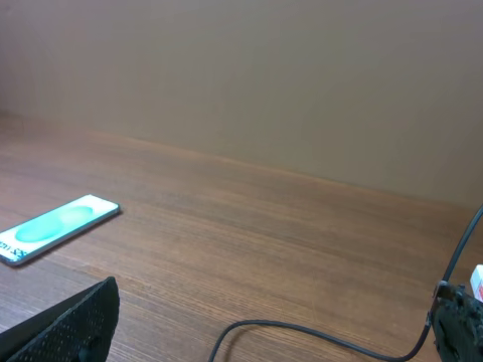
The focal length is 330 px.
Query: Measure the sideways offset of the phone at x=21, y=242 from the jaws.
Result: left: 29.6 cm
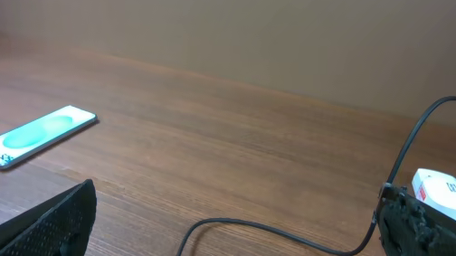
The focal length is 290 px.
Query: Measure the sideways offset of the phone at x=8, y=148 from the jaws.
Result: left: 29.6 cm
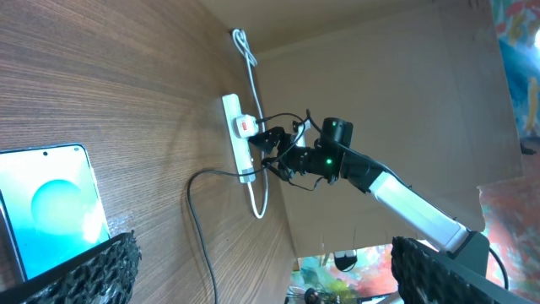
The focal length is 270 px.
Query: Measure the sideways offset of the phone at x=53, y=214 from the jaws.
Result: left: 16.2 cm
